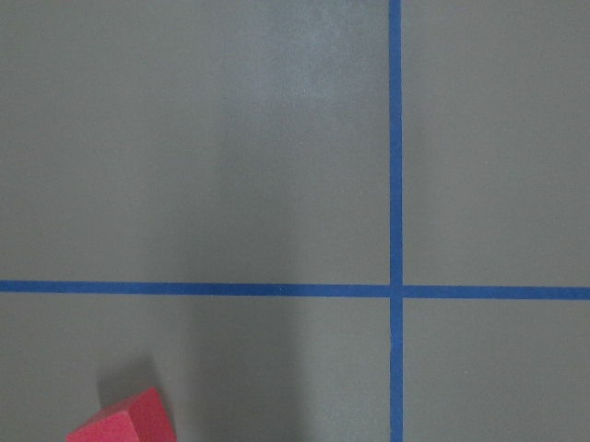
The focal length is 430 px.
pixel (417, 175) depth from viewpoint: 0.35 metres
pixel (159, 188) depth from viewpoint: 0.36 metres
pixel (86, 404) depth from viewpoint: 0.36 metres
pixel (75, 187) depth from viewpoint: 0.37 metres
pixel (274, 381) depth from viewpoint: 0.35 metres
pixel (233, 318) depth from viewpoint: 0.35 metres
